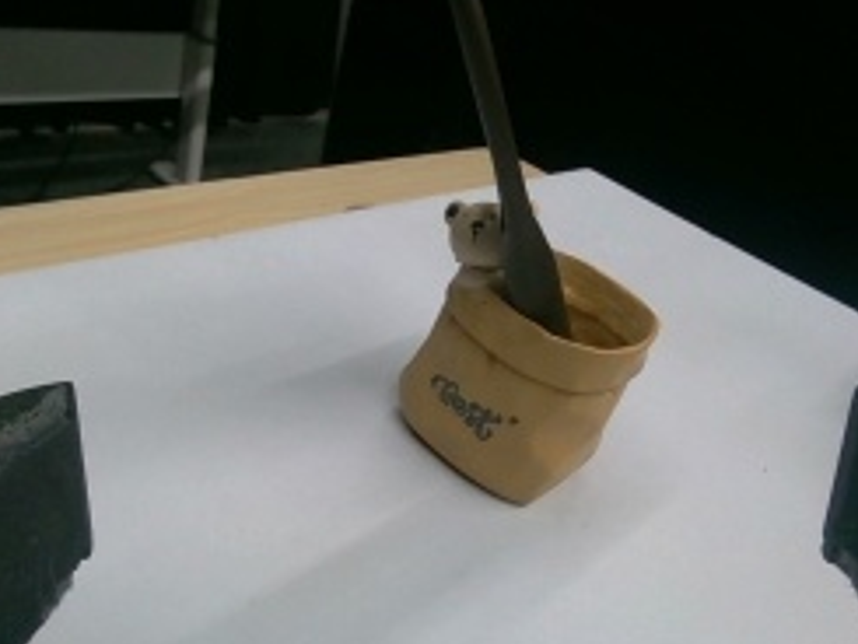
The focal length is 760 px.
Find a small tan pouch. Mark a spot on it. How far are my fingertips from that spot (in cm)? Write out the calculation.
Where the fingertips would meet: at (453, 411), depth: about 11.4 cm
Small tan pouch: at (509, 390), depth: about 27.3 cm
Ahead = object depth - fingertip depth = 27.3 - 11.4 = 15.9 cm
Right of the fingertips: about 3.4 cm
Down from the fingertips: about 0.3 cm
Straight-line distance = sqrt(ahead^2 + right^2 + down^2) = sqrt(15.9^2 + 3.4^2 + 0.3^2) = 16.3 cm
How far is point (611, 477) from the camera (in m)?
0.329
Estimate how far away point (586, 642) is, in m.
0.255
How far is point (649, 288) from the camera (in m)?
0.498
